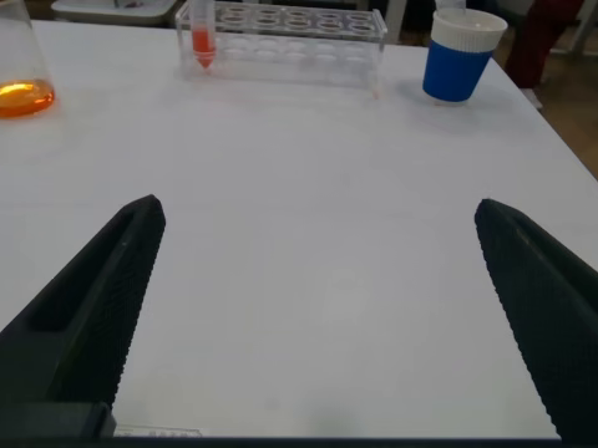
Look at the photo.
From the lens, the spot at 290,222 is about 32.9 cm away.
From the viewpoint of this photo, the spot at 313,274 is 29.1 cm away.
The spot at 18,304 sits 25.4 cm from the camera.
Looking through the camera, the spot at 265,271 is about 28.9 cm away.
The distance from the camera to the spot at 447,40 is 43.8 cm.
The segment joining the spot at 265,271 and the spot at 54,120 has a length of 30.1 cm.
